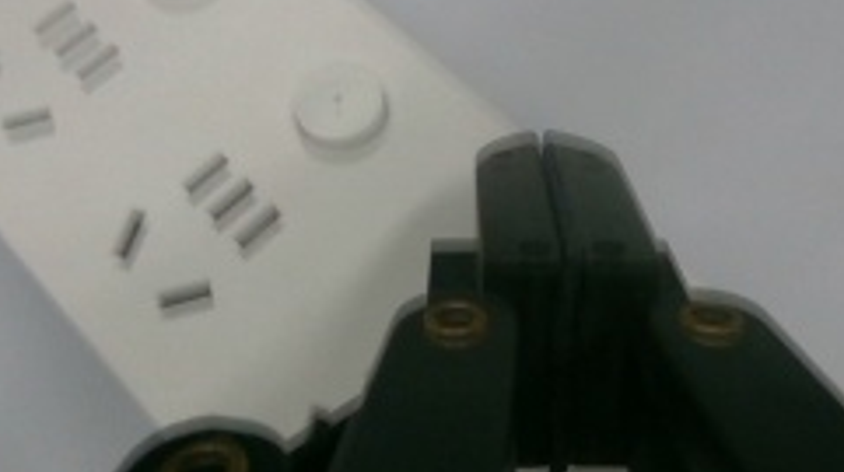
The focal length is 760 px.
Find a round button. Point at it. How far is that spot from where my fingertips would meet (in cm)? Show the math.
Where the fingertips would meet: at (520, 205), depth ≈ 10.8 cm
Round button: at (341, 106), depth ≈ 12.0 cm
Forward = object depth - fingertip depth = 12.0 - 10.8 = 1.2 cm
Right of the fingertips ≈ -2.8 cm
Down from the fingertips ≈ -1.6 cm
Straight-line distance = sqrt(forward^2 + right^2 + down^2) = sqrt(1.2^2 + (-2.8)^2 + (-1.6)^2) = 3.4 cm
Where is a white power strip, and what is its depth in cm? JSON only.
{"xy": [204, 138], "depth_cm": 12.0}
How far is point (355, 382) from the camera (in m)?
0.106
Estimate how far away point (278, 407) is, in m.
0.105
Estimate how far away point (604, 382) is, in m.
0.086
